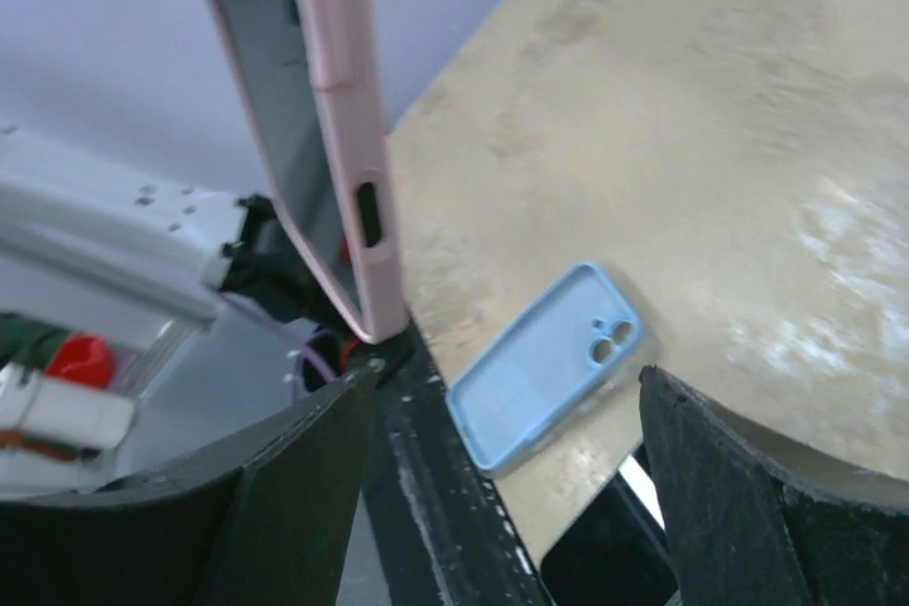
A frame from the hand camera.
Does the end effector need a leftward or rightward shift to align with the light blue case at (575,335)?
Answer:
Right
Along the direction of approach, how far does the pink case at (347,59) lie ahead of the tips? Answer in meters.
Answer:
0.018 meters
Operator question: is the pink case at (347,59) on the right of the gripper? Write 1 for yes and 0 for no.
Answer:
0
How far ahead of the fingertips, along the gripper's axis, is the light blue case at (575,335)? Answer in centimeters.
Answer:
16.1 centimeters
